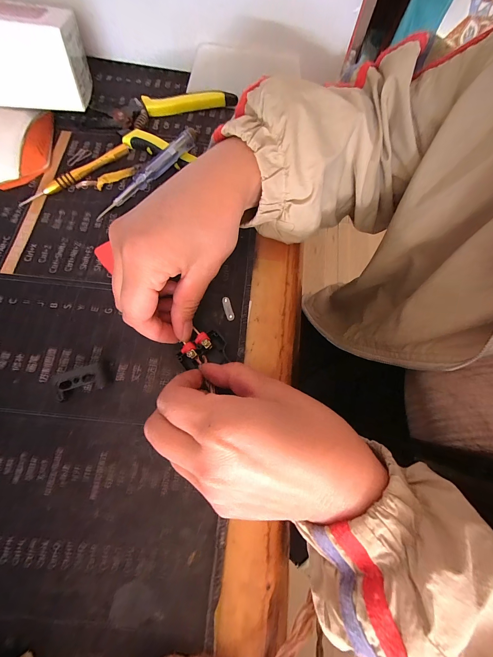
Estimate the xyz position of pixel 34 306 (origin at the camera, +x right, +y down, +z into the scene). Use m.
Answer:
(-0.178, -0.018, 0.221)

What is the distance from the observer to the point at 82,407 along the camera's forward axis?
19.9 centimetres

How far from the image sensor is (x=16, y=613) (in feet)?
0.536

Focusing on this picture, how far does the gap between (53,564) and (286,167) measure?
301mm

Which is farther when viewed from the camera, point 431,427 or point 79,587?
point 431,427

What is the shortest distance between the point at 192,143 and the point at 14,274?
0.663ft

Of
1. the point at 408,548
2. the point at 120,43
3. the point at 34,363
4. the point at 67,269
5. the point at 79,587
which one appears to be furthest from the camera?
the point at 120,43

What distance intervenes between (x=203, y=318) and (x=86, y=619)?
209mm

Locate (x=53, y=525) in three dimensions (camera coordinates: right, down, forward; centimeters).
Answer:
(-13.0, 13.2, 17.7)

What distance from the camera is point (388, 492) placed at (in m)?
0.132

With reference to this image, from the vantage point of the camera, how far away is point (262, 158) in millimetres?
171

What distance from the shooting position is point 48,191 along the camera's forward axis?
0.254 metres

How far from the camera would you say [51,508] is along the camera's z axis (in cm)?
18.0

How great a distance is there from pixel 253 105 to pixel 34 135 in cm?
22.1

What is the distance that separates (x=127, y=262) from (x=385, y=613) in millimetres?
213

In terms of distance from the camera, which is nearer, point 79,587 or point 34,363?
point 79,587

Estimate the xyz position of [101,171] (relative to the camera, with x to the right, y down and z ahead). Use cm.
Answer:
(-14.5, -15.8, 26.5)

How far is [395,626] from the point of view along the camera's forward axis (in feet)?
0.378

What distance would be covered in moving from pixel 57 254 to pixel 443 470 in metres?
0.359

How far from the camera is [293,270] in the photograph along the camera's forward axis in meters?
0.257

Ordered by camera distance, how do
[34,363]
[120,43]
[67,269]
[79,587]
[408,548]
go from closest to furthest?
[408,548]
[79,587]
[34,363]
[67,269]
[120,43]

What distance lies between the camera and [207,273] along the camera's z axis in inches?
7.20

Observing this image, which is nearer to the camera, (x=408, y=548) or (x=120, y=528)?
(x=408, y=548)
